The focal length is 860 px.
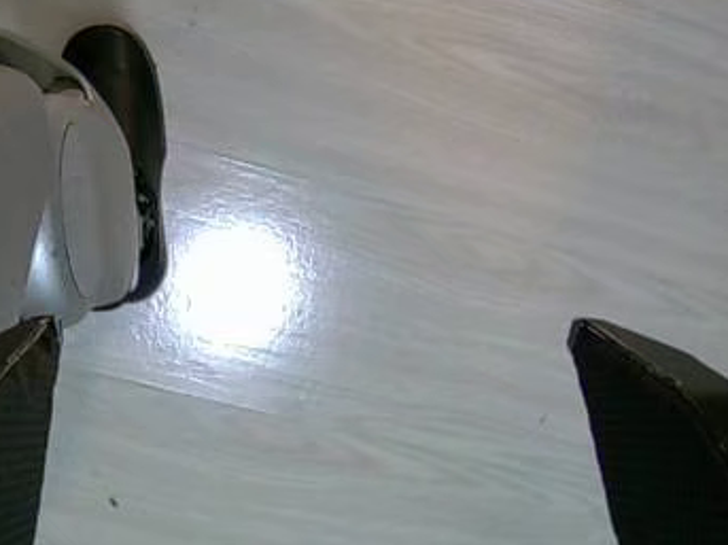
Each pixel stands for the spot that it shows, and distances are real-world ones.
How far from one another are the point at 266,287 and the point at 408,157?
0.133 metres

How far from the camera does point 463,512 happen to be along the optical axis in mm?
700

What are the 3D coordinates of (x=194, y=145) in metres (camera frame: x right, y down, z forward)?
(-0.113, -0.085, 0.560)

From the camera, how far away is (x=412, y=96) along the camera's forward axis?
23.00 inches

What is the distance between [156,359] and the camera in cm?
60.4

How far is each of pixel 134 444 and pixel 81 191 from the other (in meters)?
0.379

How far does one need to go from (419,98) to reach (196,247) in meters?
0.182

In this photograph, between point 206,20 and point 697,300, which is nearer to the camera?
point 206,20

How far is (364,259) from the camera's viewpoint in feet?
2.011

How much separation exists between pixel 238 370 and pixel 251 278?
7.0 centimetres

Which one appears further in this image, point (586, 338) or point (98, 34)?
point (98, 34)

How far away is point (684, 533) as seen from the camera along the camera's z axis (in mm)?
91

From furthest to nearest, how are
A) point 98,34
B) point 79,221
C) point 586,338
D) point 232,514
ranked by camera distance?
point 232,514 > point 98,34 > point 79,221 > point 586,338

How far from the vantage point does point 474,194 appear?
61.6cm

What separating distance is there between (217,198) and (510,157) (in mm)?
205

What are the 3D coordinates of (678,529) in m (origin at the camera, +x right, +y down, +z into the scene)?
(0.031, 0.026, 0.092)

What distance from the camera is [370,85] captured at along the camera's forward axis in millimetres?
576

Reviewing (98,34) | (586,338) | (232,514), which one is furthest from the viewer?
(232,514)

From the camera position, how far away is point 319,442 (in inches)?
25.70

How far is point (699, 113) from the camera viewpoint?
24.93 inches

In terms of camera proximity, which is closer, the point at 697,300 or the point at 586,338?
the point at 586,338

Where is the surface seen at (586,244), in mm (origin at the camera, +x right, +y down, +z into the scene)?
(157, -21, 645)

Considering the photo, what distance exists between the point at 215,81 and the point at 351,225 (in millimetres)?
137
